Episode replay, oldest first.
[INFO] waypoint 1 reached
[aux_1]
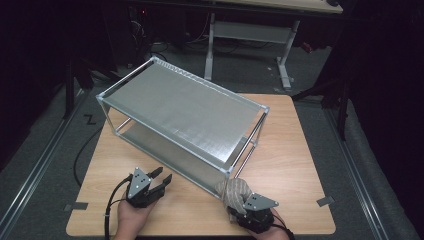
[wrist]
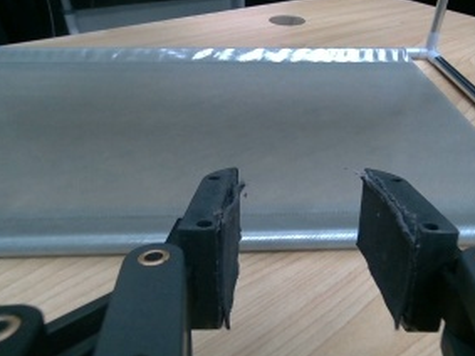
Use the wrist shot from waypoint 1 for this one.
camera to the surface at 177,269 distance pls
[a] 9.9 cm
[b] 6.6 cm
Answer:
b
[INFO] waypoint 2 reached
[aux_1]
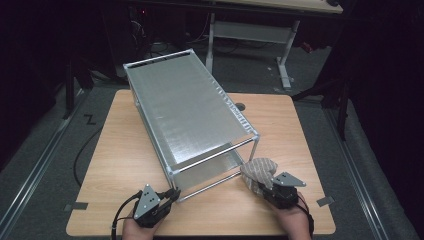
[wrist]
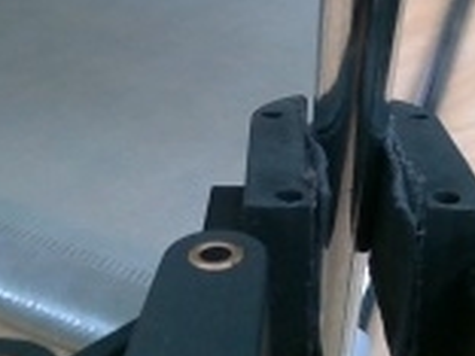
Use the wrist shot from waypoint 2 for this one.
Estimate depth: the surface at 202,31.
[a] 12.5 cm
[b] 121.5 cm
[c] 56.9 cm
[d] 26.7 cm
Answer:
d
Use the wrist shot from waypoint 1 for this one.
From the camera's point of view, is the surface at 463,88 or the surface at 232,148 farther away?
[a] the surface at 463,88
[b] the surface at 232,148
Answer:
a
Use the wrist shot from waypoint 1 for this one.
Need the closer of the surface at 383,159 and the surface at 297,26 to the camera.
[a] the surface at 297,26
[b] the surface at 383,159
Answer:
b
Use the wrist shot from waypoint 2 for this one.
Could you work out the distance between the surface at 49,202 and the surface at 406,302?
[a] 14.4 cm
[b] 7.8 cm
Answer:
a
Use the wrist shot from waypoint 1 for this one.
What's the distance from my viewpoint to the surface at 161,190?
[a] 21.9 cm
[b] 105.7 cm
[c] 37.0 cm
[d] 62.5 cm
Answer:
a
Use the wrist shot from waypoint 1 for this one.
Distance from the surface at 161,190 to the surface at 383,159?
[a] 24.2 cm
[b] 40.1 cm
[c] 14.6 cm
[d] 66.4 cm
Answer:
c
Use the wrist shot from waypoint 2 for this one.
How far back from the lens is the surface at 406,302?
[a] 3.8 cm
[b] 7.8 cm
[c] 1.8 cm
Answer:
b
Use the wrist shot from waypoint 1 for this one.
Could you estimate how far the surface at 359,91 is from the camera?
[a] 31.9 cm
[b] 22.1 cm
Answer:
a
